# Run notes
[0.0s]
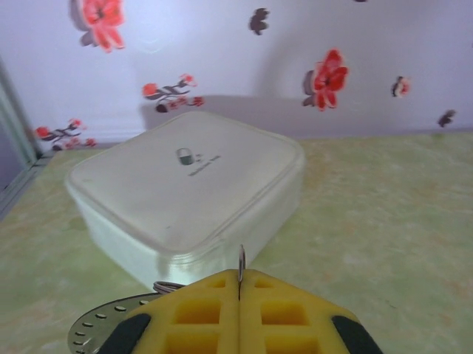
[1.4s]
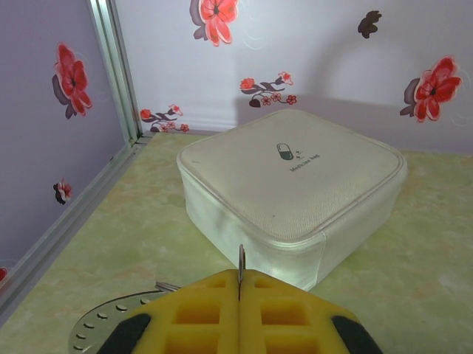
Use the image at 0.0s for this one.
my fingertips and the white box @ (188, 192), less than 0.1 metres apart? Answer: no
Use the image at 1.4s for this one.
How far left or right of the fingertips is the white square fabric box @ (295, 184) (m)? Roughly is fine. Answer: 0.06 right
